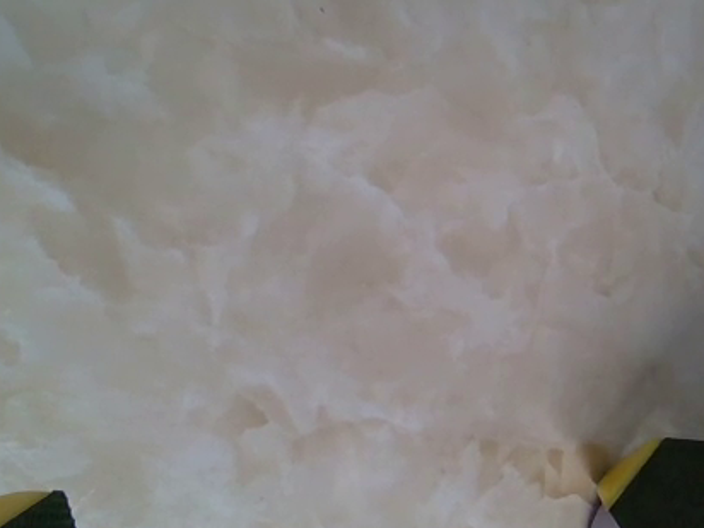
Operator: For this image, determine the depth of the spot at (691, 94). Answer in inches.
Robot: About 10.2 inches
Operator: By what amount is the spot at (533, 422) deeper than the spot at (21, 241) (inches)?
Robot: About 3.5 inches
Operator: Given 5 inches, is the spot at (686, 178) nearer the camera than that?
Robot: Nope
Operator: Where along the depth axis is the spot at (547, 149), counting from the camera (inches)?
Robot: About 9.1 inches
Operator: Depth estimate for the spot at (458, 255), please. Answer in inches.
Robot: About 8.7 inches
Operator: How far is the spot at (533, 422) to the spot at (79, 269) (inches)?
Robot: About 6.7 inches
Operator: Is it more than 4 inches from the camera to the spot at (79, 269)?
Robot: Yep
